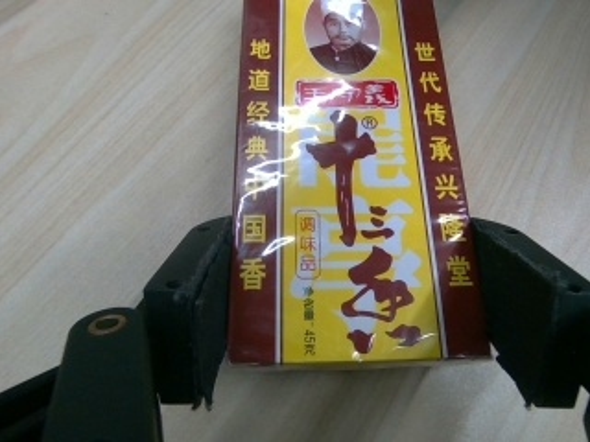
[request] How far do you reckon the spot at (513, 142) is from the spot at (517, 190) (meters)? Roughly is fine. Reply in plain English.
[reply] It's about 0.02 m.
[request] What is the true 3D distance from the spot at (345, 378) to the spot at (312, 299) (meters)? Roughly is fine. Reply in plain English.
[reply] I'd say 0.04 m.
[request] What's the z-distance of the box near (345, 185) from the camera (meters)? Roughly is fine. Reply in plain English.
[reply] Looks like 0.09 m.
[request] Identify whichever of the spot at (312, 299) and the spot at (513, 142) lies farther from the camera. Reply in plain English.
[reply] It's the spot at (513, 142).
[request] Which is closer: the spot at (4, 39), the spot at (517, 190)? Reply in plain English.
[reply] The spot at (517, 190) is in front.
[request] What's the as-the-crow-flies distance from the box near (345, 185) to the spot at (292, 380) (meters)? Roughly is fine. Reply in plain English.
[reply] The distance is about 0.06 m.
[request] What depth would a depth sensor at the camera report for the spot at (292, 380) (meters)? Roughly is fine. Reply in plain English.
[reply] Estimated at 0.11 m.
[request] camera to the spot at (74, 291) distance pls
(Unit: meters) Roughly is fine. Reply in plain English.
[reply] I'd estimate 0.12 m.
